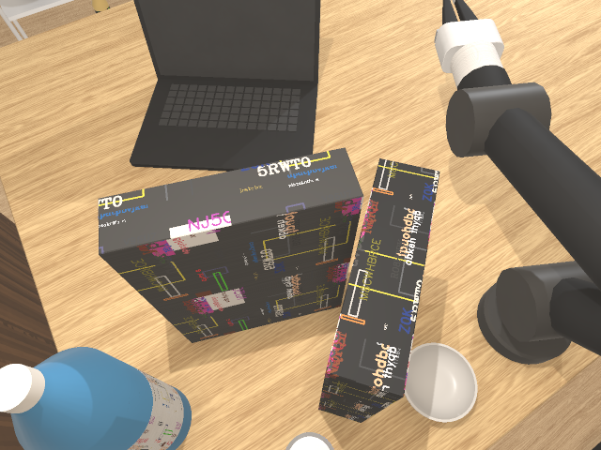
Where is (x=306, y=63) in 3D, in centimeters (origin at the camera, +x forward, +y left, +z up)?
(79.5, -1.2, 31.3)

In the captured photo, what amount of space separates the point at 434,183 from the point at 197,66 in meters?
0.61

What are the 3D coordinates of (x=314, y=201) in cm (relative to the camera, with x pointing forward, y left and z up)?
(35.0, -1.2, 2.0)

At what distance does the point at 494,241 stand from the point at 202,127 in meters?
0.55

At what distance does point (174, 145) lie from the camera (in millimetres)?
759

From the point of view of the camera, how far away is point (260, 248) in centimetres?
39.0

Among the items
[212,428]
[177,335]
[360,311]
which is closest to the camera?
[360,311]

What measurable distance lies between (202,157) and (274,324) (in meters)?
0.33

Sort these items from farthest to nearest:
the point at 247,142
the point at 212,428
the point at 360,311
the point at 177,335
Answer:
the point at 247,142, the point at 177,335, the point at 212,428, the point at 360,311

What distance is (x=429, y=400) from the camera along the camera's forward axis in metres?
0.55

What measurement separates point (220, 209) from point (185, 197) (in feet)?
0.11

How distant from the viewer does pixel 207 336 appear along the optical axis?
581 millimetres

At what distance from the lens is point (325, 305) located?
0.59 metres

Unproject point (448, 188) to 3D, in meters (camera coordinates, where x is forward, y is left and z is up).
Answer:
(0.715, -0.257, 0.063)

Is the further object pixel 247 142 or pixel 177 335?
pixel 247 142

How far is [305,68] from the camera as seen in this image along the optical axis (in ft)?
2.64

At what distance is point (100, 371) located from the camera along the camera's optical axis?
337 millimetres

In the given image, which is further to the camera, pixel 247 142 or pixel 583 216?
pixel 247 142

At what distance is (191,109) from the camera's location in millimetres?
802

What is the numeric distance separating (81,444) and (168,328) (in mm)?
288

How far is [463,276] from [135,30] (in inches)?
34.51

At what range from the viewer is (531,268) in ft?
1.65

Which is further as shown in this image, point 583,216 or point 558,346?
point 558,346
